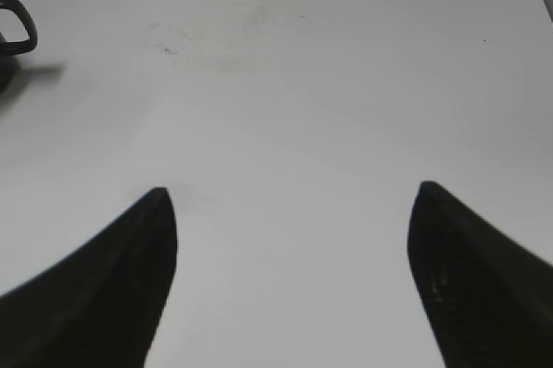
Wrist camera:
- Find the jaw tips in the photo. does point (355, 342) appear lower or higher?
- lower
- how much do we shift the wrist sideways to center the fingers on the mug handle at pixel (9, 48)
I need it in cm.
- left by 23.0 cm
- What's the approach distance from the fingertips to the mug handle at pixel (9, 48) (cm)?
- 27.9 cm
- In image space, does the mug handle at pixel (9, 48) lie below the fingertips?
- no
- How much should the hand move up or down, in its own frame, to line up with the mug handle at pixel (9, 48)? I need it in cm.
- down by 2.5 cm
